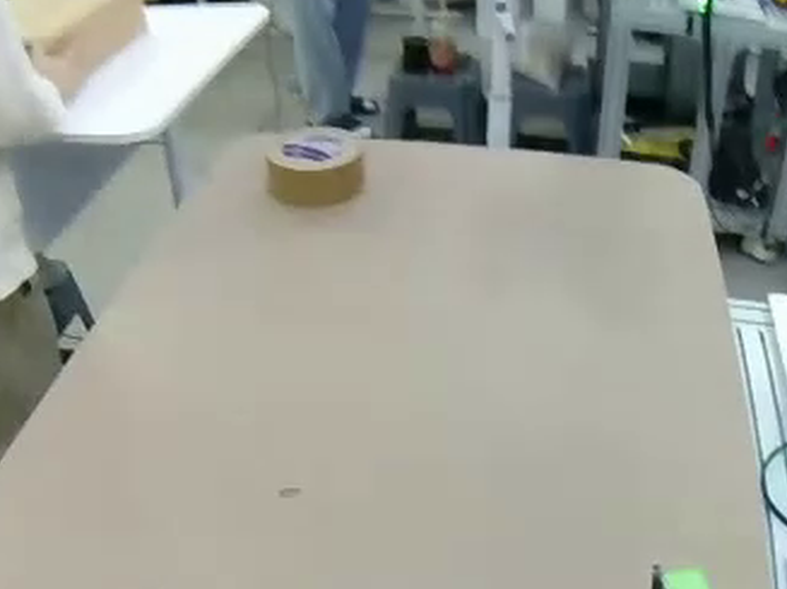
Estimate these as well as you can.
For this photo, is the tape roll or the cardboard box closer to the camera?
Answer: the tape roll
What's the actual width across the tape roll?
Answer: 10.5 centimetres
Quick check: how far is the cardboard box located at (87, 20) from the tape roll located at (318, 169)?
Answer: 64.4 centimetres
